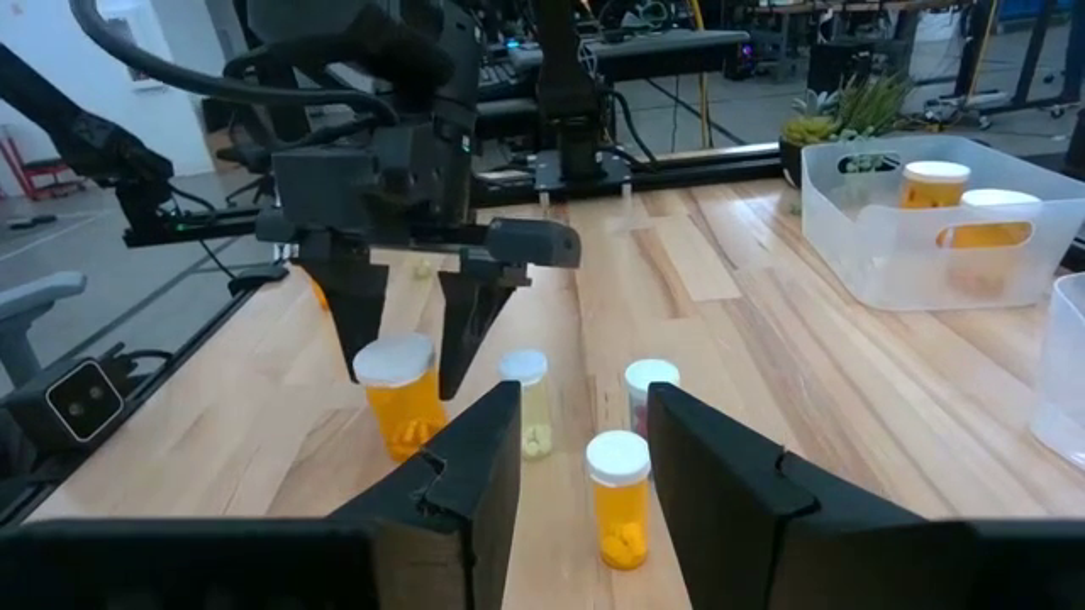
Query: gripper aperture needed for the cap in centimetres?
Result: 4
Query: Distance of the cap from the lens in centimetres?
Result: 30
